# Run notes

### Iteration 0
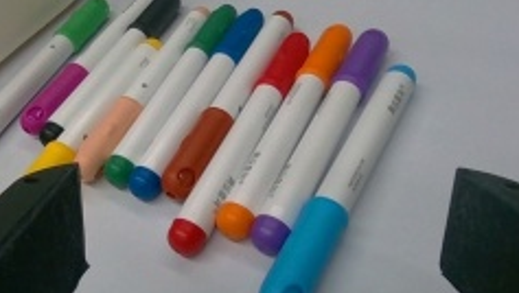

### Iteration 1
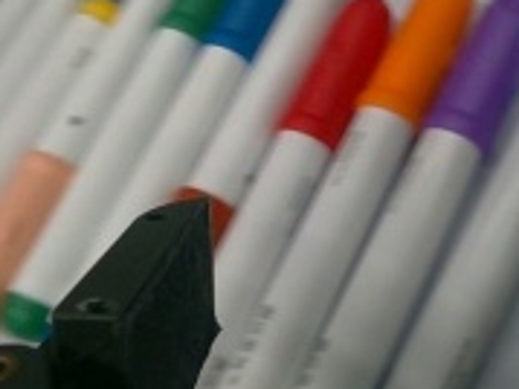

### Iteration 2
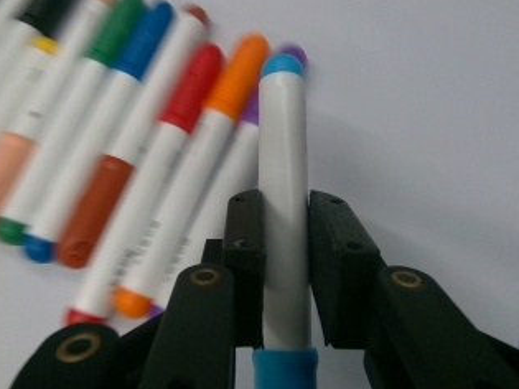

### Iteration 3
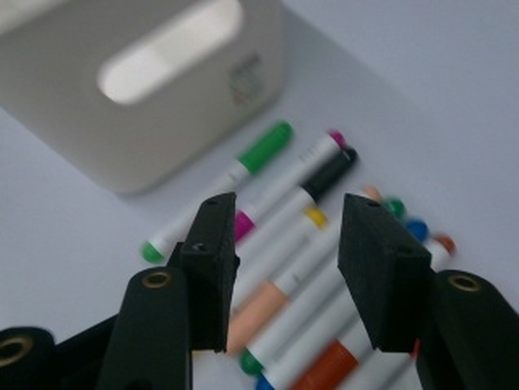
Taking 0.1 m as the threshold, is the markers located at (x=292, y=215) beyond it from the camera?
Yes.
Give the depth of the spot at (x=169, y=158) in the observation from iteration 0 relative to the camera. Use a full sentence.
Looking through the camera, the spot at (x=169, y=158) in the observation from iteration 0 is about 0.210 m away.
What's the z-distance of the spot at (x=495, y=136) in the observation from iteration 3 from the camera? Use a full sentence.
The spot at (x=495, y=136) in the observation from iteration 3 sits 0.246 m from the camera.
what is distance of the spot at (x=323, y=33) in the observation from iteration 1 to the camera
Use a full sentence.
Relative to the camera, the spot at (x=323, y=33) in the observation from iteration 1 sits at a depth of 0.171 m.
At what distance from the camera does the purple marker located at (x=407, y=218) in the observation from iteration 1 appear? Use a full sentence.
Relative to the camera, the purple marker located at (x=407, y=218) in the observation from iteration 1 sits at a depth of 0.139 m.
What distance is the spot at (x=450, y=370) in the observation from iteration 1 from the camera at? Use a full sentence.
In camera coordinates, the spot at (x=450, y=370) in the observation from iteration 1 has a depth of 0.123 m.
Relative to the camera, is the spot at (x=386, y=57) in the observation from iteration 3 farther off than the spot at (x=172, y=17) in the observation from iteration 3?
Yes.
